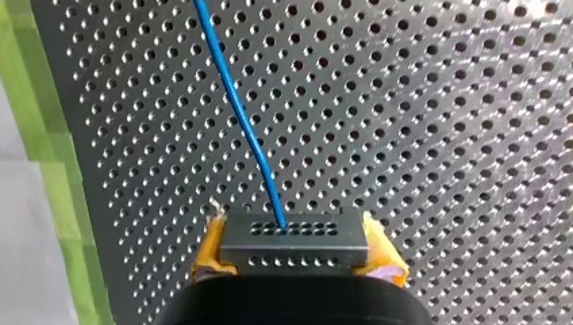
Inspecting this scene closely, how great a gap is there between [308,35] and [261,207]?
0.152m

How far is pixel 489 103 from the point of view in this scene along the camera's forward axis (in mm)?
309

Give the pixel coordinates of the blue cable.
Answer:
(239,115)

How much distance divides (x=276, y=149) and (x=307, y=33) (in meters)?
0.096

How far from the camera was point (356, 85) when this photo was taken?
1.044 feet

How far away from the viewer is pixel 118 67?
0.341 metres

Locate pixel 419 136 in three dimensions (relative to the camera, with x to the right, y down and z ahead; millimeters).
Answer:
(104, -30, 324)

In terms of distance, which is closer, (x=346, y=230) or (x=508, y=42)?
(x=346, y=230)

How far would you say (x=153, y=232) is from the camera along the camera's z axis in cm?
39.1

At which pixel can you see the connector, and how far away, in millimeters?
(291, 234), 113 millimeters

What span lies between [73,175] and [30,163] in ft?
0.145

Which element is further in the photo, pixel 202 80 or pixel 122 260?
pixel 122 260

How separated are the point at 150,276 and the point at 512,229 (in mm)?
338

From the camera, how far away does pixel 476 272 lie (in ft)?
1.166

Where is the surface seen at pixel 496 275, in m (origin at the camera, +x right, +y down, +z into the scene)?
(0.180, 0.088, 0.354)

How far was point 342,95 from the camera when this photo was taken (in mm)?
322

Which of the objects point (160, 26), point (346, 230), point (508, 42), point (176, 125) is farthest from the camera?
point (176, 125)

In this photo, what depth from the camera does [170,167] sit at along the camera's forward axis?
1.197 ft

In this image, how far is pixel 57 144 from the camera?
0.374m
